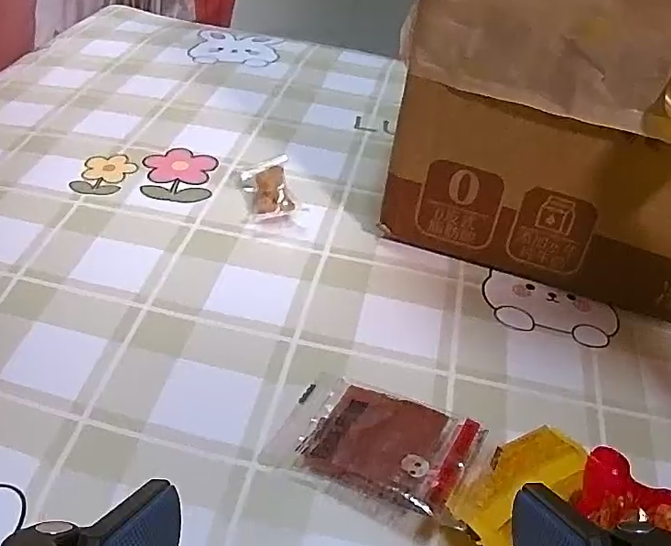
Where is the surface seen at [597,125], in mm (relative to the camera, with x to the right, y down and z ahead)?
(106, -62, 260)

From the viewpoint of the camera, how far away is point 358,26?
53.98 inches

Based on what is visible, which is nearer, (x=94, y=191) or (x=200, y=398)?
(x=200, y=398)

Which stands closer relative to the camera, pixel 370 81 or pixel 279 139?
pixel 279 139

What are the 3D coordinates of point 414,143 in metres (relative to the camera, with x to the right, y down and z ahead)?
(0.035, -0.058, 0.298)

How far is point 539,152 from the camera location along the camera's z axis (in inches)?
11.12

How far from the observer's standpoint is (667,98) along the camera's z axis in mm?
246

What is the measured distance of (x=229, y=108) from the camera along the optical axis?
430 mm

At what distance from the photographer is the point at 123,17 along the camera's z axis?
1.846 feet

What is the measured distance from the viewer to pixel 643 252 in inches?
11.57

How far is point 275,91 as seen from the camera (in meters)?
0.459

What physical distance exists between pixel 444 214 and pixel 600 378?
0.103 meters

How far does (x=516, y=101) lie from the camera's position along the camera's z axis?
267 mm

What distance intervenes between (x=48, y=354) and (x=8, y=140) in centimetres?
18.7

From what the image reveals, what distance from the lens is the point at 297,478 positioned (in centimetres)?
22.5

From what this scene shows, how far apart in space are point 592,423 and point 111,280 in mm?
213

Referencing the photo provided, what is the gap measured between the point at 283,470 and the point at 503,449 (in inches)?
3.06

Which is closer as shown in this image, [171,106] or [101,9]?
[171,106]

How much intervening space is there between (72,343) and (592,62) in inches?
9.24

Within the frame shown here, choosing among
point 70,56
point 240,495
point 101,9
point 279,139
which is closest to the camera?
point 240,495

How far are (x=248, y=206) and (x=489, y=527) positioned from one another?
0.204 metres

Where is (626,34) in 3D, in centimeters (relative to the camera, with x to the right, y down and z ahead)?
(11.2, -9.5, 23.8)

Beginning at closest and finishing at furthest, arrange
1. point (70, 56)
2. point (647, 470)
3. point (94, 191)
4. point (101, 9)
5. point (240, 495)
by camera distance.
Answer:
point (240, 495) < point (647, 470) < point (94, 191) < point (70, 56) < point (101, 9)
